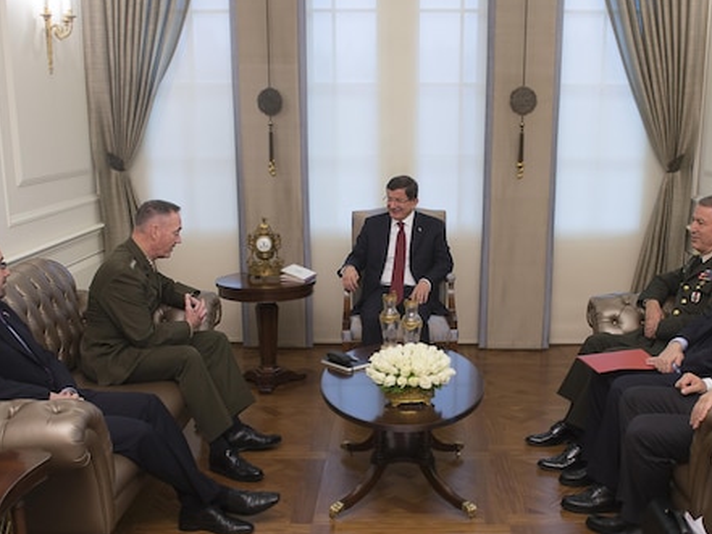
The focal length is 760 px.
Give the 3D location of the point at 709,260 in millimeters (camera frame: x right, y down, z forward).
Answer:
(1602, -29, 3351)

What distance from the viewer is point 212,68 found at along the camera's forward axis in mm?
5022

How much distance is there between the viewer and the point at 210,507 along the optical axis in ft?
9.75

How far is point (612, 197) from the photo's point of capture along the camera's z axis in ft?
16.7

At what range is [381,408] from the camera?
2.88 meters

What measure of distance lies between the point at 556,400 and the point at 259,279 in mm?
1835

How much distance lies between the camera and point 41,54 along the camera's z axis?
4.18m

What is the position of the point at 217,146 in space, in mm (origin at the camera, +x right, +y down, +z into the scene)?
(-920, -806, 5102)

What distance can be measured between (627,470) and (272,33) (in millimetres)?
3416

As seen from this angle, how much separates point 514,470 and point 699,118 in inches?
111

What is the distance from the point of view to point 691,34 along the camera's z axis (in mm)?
4688

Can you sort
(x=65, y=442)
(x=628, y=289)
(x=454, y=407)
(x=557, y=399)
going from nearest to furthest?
(x=65, y=442) < (x=454, y=407) < (x=557, y=399) < (x=628, y=289)

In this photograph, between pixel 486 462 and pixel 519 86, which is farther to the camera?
pixel 519 86

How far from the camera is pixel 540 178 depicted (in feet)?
16.2

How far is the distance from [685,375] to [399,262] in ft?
5.81

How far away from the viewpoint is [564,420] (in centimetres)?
370

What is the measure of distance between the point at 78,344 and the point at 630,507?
249 cm

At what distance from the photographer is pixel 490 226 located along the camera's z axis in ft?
16.4

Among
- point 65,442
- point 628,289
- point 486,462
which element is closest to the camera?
point 65,442

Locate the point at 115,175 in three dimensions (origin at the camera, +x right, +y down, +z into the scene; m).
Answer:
(-1.56, -0.60, 5.04)

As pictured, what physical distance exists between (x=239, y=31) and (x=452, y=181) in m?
1.68

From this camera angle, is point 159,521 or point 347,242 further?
point 347,242

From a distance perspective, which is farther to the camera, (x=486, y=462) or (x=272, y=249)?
(x=272, y=249)
